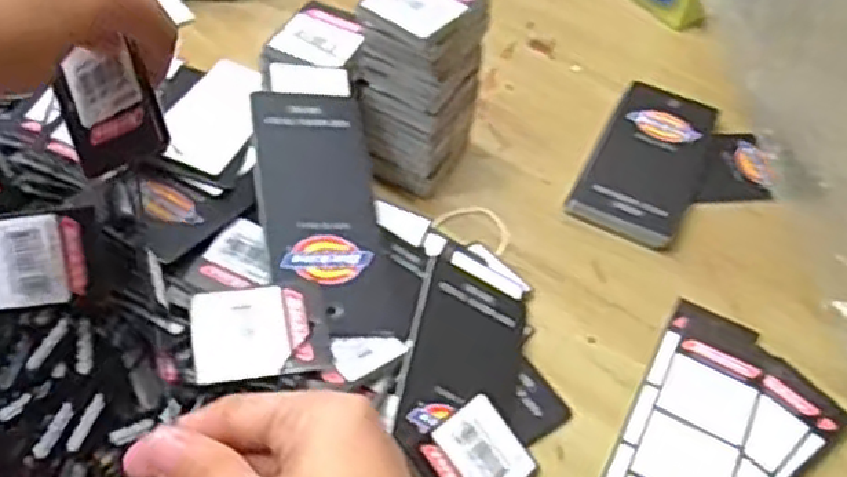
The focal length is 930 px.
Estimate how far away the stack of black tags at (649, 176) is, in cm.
47.6
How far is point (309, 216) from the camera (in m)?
0.379
